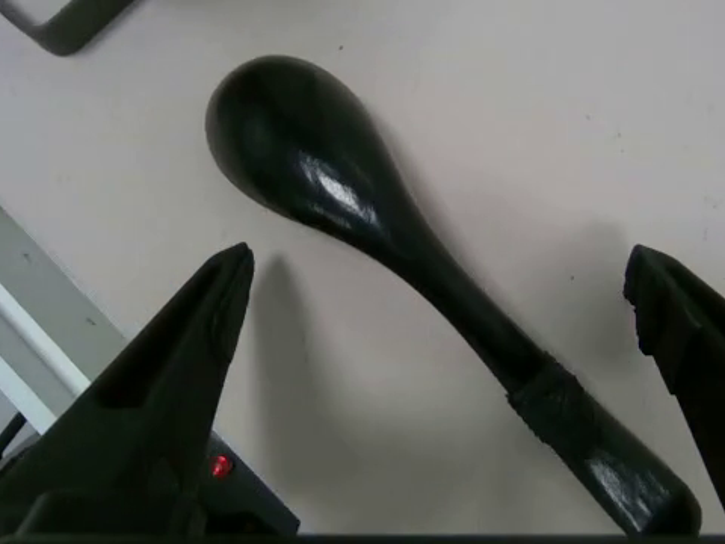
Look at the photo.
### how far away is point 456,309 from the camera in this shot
0.110 meters

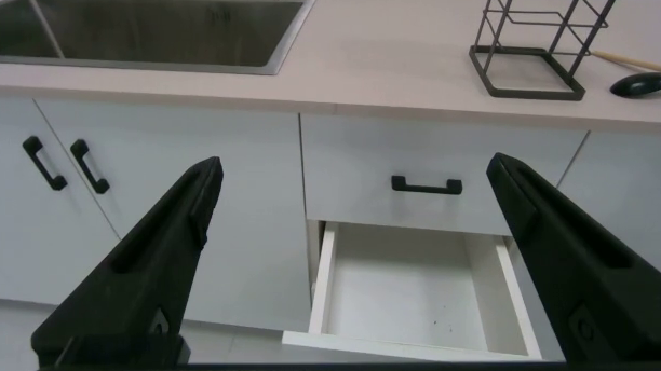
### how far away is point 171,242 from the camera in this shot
0.088 meters

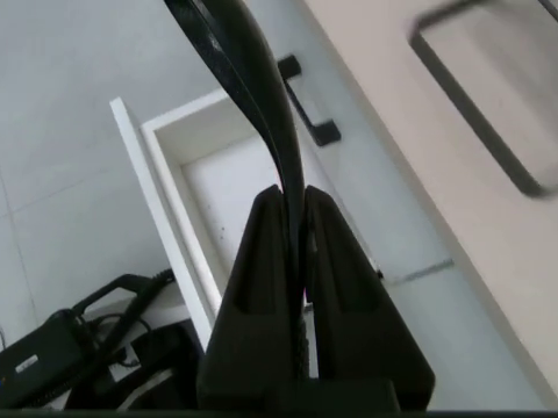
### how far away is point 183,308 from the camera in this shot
0.716 meters

